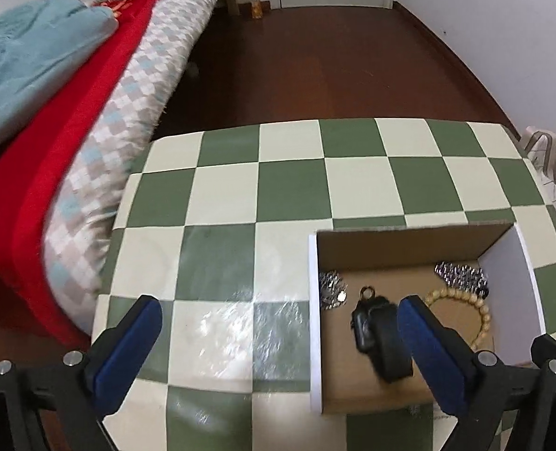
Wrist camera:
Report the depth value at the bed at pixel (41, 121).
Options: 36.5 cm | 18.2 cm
36.5 cm
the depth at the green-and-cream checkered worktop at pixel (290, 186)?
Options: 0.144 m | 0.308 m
0.308 m
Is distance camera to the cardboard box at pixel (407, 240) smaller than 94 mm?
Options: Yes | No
No
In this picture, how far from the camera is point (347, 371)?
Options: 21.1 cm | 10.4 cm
21.1 cm
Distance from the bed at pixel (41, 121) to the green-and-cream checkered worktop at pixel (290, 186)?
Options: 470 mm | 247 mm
470 mm
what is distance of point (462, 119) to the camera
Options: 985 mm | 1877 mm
985 mm
